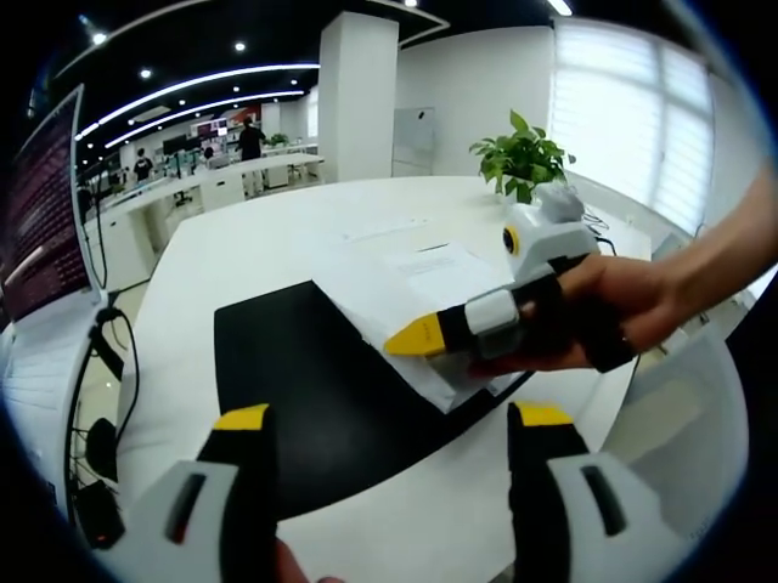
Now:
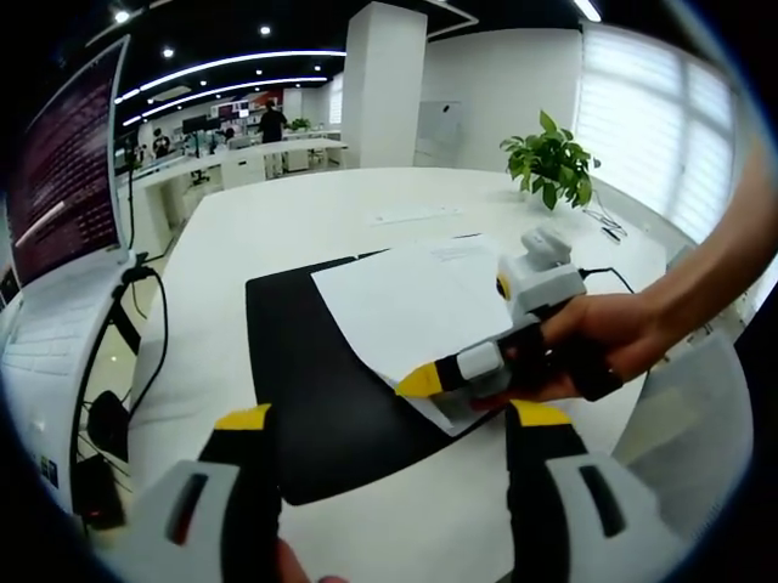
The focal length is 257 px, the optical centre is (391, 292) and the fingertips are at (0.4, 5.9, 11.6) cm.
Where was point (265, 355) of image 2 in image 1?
[234, 382]
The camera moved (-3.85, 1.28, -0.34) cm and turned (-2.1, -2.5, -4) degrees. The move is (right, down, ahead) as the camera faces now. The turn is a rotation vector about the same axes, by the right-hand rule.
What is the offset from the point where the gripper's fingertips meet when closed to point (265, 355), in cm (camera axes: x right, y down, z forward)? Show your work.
Same point in image 1: (234, 382)
Lens distortion: too large to triangulate
Depth by eye ≈ 25.4 cm
Right of the camera ≈ -14.0 cm
Down from the camera ≈ 7.0 cm
From the fingertips = (right, down, depth) − fingertips = (-14.0, 7.0, 25.4) − (0.4, 5.9, 11.6) = (-14.4, 1.1, 13.8) cm
Between the fingers? no
